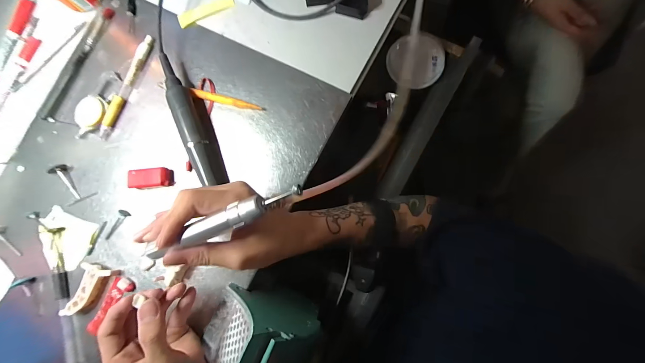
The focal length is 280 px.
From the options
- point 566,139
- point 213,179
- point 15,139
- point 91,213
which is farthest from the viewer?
point 566,139

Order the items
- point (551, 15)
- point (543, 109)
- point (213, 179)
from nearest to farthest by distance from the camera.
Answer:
point (213, 179), point (551, 15), point (543, 109)

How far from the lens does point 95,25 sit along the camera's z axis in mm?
367

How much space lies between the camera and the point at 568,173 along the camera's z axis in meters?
1.247

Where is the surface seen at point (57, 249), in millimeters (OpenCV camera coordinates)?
(-316, 81, 328)

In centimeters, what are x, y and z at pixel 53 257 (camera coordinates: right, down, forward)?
(-32.3, 9.2, 33.1)

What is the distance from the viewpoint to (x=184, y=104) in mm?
316

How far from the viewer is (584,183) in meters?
1.195

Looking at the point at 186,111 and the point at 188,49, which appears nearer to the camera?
the point at 186,111

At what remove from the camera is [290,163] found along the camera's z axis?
31.9cm

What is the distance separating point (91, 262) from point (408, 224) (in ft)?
1.213

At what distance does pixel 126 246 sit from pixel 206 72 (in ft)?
0.740

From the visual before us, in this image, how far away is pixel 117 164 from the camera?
1.112 feet

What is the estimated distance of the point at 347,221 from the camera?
29.4cm

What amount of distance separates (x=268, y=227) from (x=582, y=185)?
152.2 cm

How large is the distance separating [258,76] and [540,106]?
1.952 ft

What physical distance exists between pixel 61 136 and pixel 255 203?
343mm

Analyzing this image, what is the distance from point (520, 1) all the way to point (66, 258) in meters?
0.854

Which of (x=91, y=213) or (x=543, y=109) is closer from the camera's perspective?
(x=91, y=213)

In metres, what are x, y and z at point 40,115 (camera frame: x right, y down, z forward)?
(-0.369, -0.086, 0.360)

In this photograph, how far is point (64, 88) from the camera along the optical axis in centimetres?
36.4

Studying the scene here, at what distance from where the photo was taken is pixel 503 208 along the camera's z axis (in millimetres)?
916
